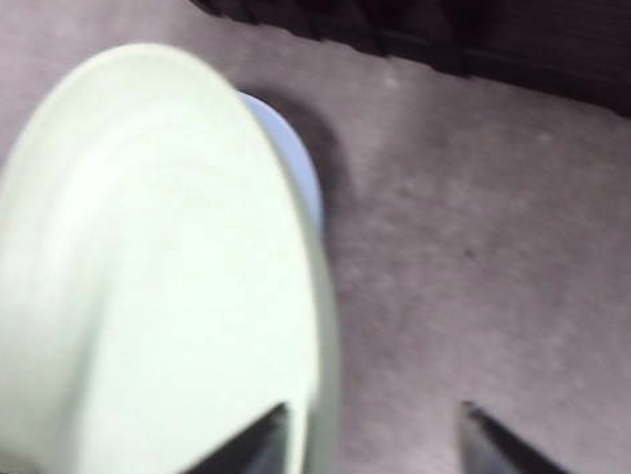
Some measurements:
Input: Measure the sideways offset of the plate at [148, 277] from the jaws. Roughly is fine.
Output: 3 inches left
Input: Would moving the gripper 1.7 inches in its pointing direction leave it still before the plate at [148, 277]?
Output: yes
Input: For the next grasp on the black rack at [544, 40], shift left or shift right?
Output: right
